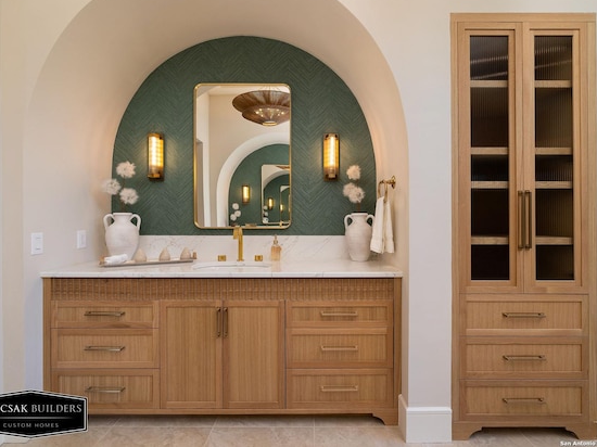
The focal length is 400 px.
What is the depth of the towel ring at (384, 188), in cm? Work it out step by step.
Edges: (386, 179), (386, 198)
Physical size ≈ 12.7 cm
Apparent size = 198 - 179 = 19 px
Depth = focal length · physical size / apparent size = 400 · 12.7 / 19 = 267.4 cm
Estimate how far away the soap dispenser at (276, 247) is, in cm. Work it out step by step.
Edges: (277, 235), (274, 261)
Physical size ≈ 18.8 cm
Apparent size = √((277 - 274)² + (261 - 235)²) = 26 px
Depth = focal length · physical size / apparent size = 400 · 18.8 / 26 = 289.2 cm
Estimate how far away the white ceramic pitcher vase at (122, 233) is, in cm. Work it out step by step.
Edges: (127, 212), (128, 259)
Physical size ≈ 31.9 cm
Apparent size = √((128 - 127)² + (259 - 212)²) = 47 px
Depth = focal length · physical size / apparent size = 400 · 31.9 / 47 = 271.5 cm
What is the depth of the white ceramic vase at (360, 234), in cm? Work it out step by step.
Edges: (358, 212), (358, 262)
Physical size ≈ 34.3 cm
Apparent size = 262 - 212 = 50 px
Depth = focal length · physical size / apparent size = 400 · 34.3 / 50 = 274.4 cm
